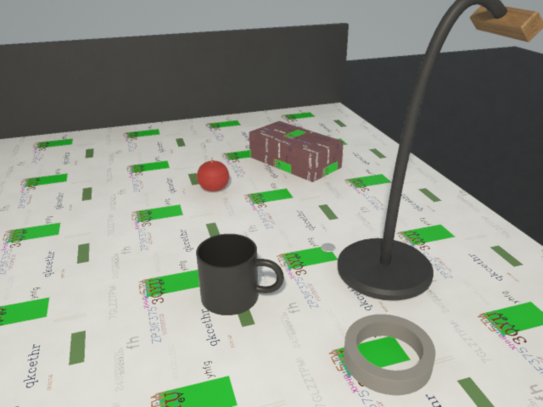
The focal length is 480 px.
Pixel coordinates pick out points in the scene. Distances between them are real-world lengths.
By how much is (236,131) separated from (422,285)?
0.709 m

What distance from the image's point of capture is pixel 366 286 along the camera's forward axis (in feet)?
2.175

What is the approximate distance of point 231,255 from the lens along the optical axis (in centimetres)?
68.7

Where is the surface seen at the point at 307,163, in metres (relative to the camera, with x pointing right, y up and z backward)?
(0.072, 0.081, -0.966)

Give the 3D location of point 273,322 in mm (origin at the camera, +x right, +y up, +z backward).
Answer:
(3, -155, -627)

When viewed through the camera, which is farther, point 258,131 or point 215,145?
point 215,145

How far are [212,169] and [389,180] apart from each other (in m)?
0.359

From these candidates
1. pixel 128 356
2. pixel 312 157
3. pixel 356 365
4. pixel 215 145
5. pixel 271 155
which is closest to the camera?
pixel 356 365

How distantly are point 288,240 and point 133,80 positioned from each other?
687 mm

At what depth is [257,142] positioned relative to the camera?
3.446 ft

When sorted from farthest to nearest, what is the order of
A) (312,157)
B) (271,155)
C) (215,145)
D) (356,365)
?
(215,145) → (271,155) → (312,157) → (356,365)

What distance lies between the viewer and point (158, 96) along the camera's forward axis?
4.153 feet

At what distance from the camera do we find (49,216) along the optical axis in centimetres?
86.9

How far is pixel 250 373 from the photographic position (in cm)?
55.5

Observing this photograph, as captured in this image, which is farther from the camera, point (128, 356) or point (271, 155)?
point (271, 155)

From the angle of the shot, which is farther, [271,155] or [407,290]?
[271,155]

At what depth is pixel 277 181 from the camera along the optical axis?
98.1cm

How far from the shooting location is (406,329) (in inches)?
22.99

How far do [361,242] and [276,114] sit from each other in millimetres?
675

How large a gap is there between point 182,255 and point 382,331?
32.9cm

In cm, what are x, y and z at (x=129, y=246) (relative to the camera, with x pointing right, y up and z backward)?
(-23.1, -6.9, -78.4)

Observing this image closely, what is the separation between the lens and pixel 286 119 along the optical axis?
4.276 feet

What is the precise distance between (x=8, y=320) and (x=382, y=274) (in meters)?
0.508
